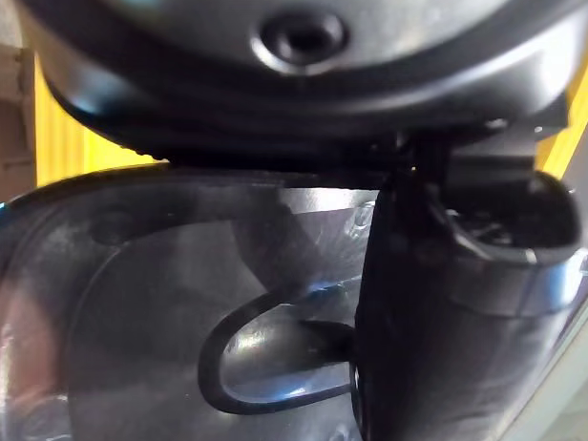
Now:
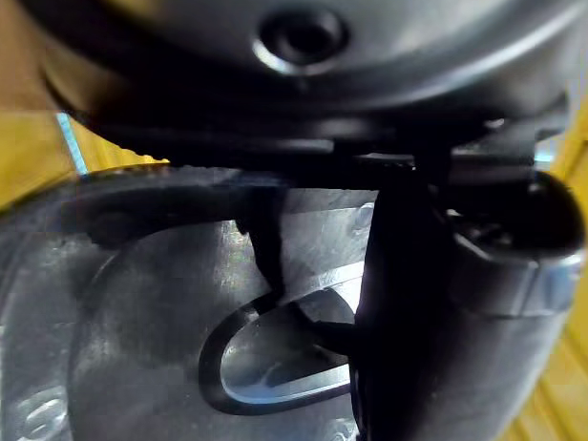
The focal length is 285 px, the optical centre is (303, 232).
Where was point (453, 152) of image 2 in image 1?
on the gripper
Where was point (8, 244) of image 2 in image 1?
on the gripper
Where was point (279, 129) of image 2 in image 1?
on the gripper
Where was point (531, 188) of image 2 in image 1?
on the gripper
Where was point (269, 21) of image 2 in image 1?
on the gripper
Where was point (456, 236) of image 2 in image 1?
on the gripper
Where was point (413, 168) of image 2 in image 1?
on the gripper
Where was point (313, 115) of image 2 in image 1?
on the gripper
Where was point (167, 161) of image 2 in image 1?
on the gripper
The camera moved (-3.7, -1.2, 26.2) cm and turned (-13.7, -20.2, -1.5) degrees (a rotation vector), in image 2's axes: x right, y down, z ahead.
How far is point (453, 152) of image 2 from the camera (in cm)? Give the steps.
In image 1: it moves with the camera, so can't triangulate
Depth by eye ≈ 4.9 cm
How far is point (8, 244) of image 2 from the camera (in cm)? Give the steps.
In image 1: it moves with the camera, so can't triangulate
Depth by eye ≈ 7.3 cm
